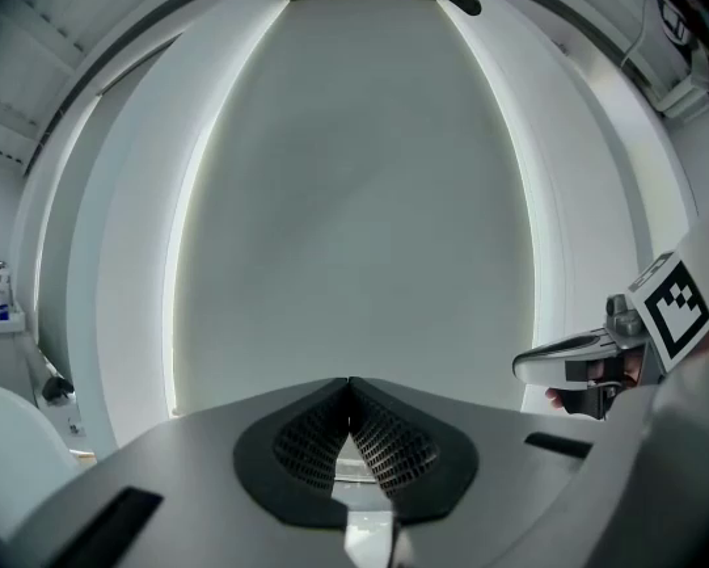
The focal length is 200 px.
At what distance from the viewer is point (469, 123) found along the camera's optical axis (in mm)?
344

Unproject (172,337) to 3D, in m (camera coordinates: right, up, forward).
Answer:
(-0.396, -0.118, 0.331)

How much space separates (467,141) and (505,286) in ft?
1.035

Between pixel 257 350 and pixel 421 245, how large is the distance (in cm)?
34.8

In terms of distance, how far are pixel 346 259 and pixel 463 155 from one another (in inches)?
12.86

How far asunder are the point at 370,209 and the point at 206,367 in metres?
0.447

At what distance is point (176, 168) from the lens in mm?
320

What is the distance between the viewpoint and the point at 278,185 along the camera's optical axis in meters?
0.339

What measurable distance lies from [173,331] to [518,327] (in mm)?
713

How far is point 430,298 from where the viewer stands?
1.082 ft

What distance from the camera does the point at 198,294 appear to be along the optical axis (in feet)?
1.095

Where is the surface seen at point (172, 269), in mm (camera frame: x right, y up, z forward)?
(-391, 31, 334)

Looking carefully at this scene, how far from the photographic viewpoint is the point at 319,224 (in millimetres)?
336

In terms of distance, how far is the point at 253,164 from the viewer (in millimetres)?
342

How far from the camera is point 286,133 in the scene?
0.344 metres

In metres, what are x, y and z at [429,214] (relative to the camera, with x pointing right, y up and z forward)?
(0.135, 0.125, 0.335)

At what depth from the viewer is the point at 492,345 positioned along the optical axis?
325mm

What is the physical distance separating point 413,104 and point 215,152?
460mm
